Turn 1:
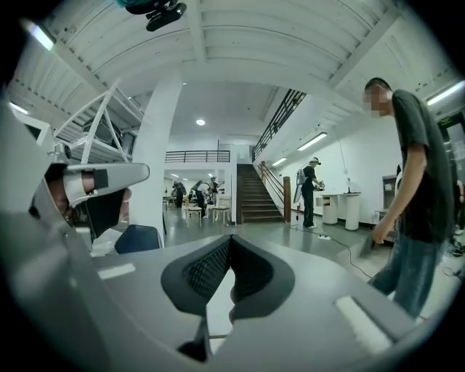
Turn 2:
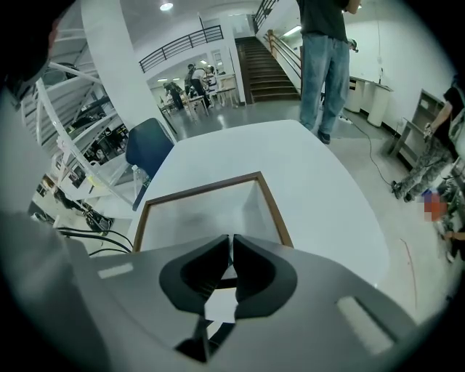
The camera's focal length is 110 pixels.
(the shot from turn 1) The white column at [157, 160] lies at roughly 0.91 m from the camera.
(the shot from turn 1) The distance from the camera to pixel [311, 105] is 1.62 m.
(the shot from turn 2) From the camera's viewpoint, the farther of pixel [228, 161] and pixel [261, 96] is pixel [261, 96].
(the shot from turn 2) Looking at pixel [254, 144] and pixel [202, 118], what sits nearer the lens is pixel [254, 144].
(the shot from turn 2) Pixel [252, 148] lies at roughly 0.33 m from the camera.
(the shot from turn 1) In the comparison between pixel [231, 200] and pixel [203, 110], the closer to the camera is pixel [231, 200].
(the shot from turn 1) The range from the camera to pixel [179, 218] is 3.06 m.
